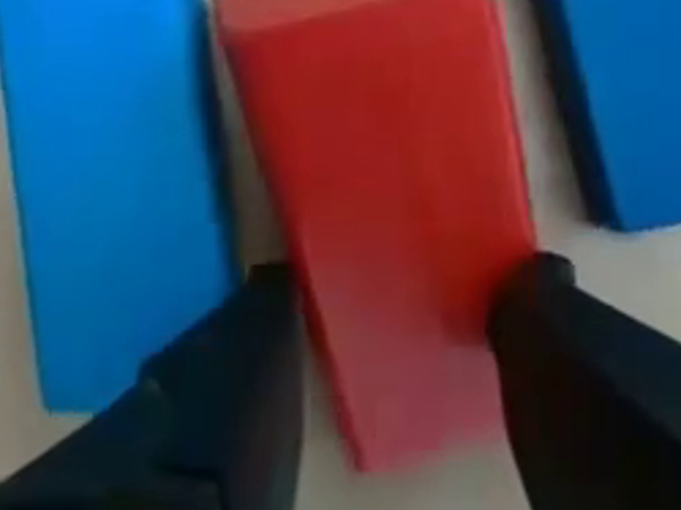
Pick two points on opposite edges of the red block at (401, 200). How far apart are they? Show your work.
Physical size ≈ 2.7 cm
Edge pixels: (283, 238), (522, 163)
Size in the image = √((522 − 283)² + (238 − 163)²) = 250 px
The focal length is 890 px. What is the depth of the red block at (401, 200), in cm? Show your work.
Distance from the camera = focal length × physical size / size in the image = 890 × 2.7 / 250 = 9.6 cm
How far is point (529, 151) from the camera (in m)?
0.11
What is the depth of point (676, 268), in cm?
11.0
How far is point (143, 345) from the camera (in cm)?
9.6
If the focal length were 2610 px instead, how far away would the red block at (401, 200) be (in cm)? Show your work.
Distance from the camera = focal length × physical size / size in the image = 2610 × 2.7 / 250 = 28.2 cm
